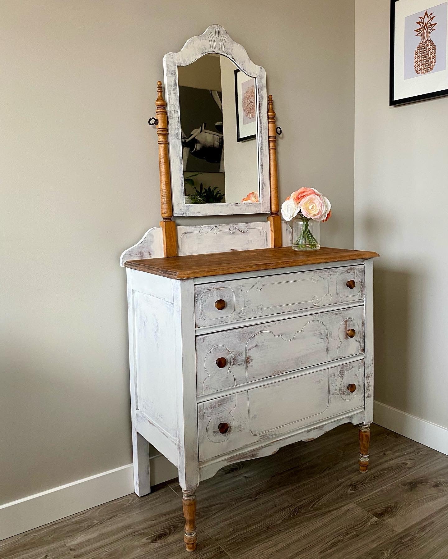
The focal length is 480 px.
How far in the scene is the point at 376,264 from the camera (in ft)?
8.47

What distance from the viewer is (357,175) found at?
2.63 meters

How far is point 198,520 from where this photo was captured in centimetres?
186

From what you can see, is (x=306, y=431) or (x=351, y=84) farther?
(x=351, y=84)

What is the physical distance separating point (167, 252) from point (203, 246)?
175mm

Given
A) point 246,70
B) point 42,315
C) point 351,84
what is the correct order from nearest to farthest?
point 42,315, point 246,70, point 351,84

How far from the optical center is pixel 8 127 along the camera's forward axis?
1.68 m

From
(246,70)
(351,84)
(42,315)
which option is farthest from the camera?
(351,84)

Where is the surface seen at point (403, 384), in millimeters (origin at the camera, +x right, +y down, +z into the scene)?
(923, 541, 2492)

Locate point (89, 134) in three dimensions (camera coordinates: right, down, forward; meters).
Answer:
(-0.51, -0.55, 1.84)

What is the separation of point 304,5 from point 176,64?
837mm

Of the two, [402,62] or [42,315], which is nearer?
[42,315]

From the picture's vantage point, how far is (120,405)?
2012mm

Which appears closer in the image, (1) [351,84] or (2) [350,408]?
(2) [350,408]

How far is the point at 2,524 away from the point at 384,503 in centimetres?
145

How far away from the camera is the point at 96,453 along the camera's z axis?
1.97 meters

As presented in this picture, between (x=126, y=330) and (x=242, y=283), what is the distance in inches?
23.3

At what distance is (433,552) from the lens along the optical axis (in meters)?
1.64

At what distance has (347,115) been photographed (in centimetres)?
259

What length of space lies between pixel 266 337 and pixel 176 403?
40cm

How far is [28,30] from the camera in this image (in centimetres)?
169

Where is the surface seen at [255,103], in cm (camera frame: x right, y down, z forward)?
(14, -81, 221)

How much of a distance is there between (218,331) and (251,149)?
3.17ft
